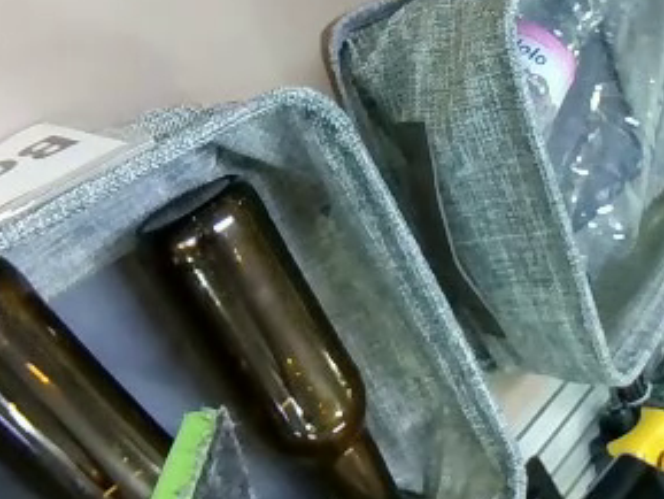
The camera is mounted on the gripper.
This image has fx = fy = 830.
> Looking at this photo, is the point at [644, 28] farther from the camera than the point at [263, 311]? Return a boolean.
True
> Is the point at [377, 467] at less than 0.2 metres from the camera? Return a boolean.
False
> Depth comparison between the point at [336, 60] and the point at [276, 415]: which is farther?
The point at [336, 60]
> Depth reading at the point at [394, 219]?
0.344 metres
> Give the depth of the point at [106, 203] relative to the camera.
0.333 metres
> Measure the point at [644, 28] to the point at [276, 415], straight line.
0.406 metres
